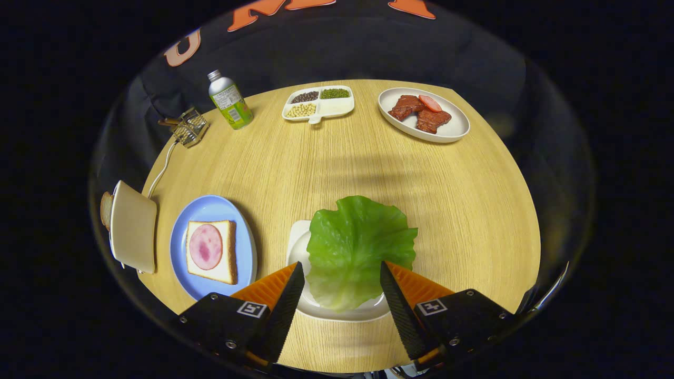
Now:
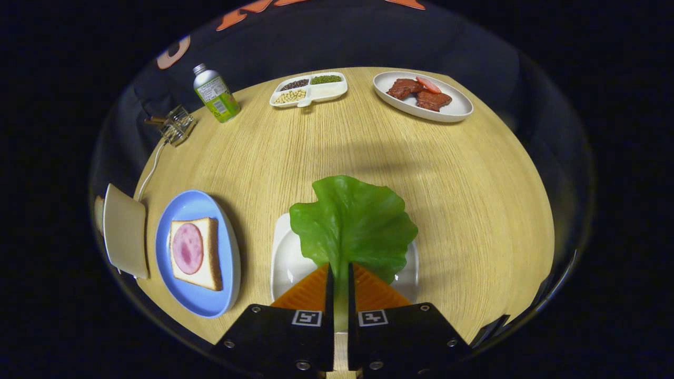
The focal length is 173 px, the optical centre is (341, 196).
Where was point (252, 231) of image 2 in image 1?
[267, 234]
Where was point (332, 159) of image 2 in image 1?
[338, 175]
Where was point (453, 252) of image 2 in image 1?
[434, 258]
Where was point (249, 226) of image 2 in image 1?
[265, 229]
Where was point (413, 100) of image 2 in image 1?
[413, 119]
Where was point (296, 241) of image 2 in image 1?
[306, 243]
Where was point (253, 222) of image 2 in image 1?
[269, 226]
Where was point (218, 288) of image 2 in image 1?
[233, 282]
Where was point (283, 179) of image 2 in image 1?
[295, 190]
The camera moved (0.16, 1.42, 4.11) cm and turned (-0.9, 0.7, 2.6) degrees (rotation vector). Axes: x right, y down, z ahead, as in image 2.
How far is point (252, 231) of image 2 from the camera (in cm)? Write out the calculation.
Same point in image 1: (267, 234)
Lens distortion: too large to triangulate
Depth by eye ≈ 18.1 cm
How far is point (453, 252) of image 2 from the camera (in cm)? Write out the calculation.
Same point in image 1: (434, 258)
Lens distortion: too large to triangulate
Depth by eye ≈ 14.8 cm
